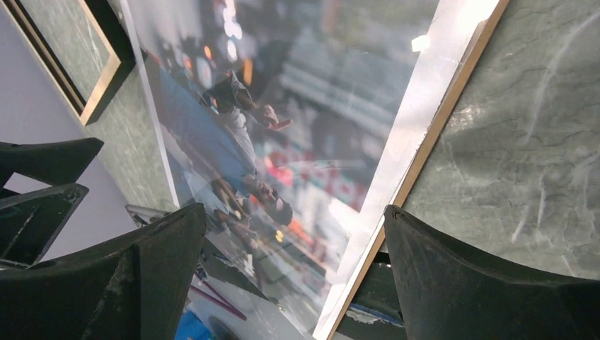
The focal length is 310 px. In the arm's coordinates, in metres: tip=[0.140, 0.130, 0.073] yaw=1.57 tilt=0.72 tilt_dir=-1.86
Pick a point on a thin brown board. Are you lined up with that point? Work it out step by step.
Thin brown board: pixel (484, 31)
Where the gripper would land if it went straight down: (357, 154)
Offset right in the picture ≈ 0.044 m
Offset up in the picture ≈ 0.076 m
Picture right, in the arm's axes = (cos(yaw), sin(yaw)) = (cos(1.57), sin(1.57)) = (0.001, 1.000)
Picture up, in the arm's axes = (-sin(yaw), cos(yaw)) = (-1.000, 0.001)
Move = offset right * picture right + offset up * picture up = 0.044 * (0.001, 1.000) + 0.076 * (-1.000, 0.001) = (-0.076, 0.044) m
Goal = tip + move = (0.140, 0.130) + (-0.076, 0.044) = (0.064, 0.174) m
Length of the move = sqrt((-0.076)^2 + 0.044^2) = 0.088 m
Lined up (within 0.02 m)? 0.088 >= 0.02, so no
